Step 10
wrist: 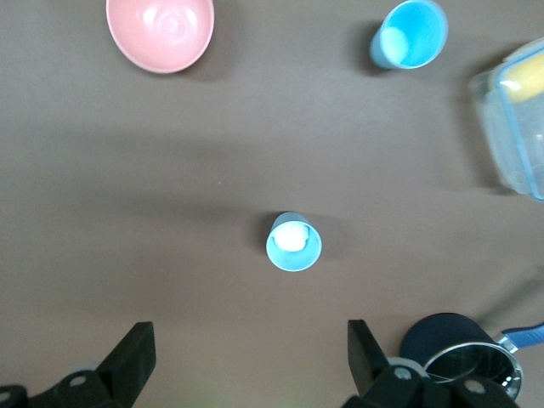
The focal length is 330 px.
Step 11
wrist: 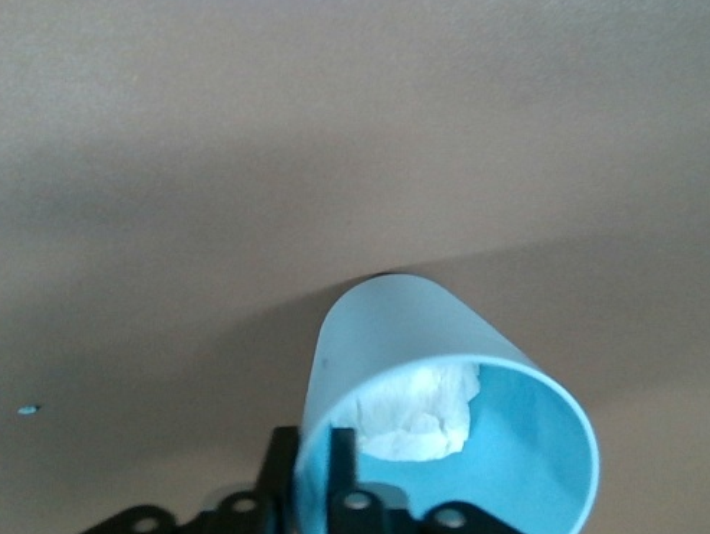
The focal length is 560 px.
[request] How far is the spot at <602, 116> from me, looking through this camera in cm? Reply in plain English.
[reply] The range from the camera to the spot at <602, 116> is 18.5 centimeters.
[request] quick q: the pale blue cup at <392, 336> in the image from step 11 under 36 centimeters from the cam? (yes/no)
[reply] yes
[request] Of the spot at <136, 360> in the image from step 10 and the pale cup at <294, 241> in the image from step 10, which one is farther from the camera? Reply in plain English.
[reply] Measured from the camera, the farther of the pale cup at <294, 241> in the image from step 10 and the spot at <136, 360> in the image from step 10 is the pale cup at <294, 241> in the image from step 10.
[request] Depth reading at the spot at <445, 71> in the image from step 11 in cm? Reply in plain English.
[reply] Along the camera's viewing axis, the spot at <445, 71> in the image from step 11 is 18.0 centimeters out.
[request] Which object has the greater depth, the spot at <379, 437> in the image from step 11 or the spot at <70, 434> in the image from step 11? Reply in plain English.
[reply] When the spot at <379, 437> in the image from step 11 and the spot at <70, 434> in the image from step 11 are compared by camera distance, the farther is the spot at <70, 434> in the image from step 11.
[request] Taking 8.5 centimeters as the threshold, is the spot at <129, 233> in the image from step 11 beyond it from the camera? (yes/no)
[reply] yes
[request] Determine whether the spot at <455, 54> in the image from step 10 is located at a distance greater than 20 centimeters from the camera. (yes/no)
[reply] yes
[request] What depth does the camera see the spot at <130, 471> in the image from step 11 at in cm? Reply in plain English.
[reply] The z-distance from the camera to the spot at <130, 471> in the image from step 11 is 23.4 centimeters.
